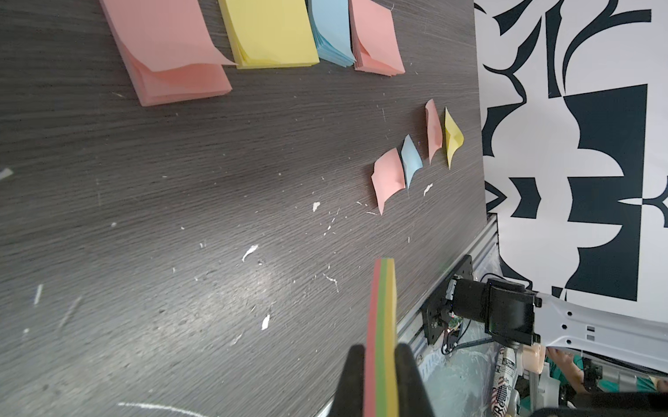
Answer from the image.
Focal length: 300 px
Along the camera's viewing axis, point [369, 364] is 7.9 centimetres out.
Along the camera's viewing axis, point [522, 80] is 60.9 centimetres out.
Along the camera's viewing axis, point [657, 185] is 49.4 centimetres out.
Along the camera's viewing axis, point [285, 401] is 28.1 centimetres out.
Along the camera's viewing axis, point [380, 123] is 36.4 centimetres out.
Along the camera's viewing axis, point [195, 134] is 21.7 centimetres out.
